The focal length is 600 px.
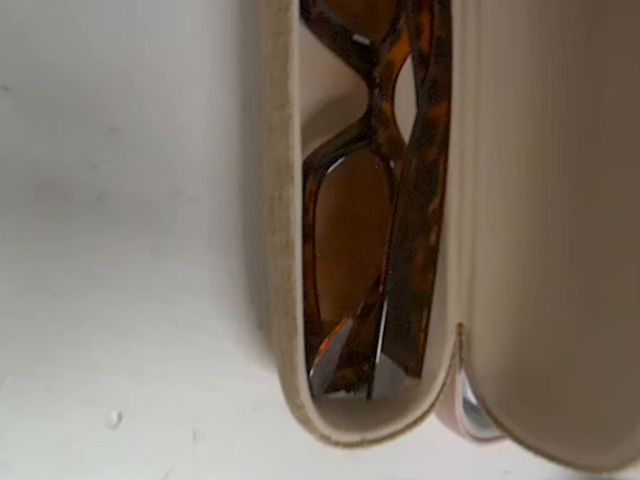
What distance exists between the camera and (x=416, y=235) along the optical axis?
157 mm

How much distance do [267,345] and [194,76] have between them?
7.0 centimetres

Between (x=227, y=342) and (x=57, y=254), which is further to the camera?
(x=227, y=342)

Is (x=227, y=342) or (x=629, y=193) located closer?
(x=629, y=193)

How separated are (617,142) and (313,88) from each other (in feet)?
0.227

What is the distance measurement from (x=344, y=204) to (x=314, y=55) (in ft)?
0.117

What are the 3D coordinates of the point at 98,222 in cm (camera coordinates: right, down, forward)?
(-5.4, -0.4, 14.2)

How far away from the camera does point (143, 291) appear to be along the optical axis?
0.149 m

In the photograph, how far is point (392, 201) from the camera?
161mm

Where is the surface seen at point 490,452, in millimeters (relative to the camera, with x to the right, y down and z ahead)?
(58, 70, 213)

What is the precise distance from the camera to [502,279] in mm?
158

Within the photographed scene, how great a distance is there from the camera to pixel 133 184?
14.6 cm

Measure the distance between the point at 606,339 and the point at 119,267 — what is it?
0.365ft

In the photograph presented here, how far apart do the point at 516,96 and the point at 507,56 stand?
0.011m

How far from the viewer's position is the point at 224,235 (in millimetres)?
159

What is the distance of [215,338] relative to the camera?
159mm

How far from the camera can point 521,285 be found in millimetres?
153

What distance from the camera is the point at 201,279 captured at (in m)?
0.156

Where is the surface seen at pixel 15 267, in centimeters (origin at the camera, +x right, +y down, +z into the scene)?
(-7.1, 0.6, 13.3)

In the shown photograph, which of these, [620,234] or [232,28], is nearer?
[620,234]

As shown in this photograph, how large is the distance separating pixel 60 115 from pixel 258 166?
0.169 ft
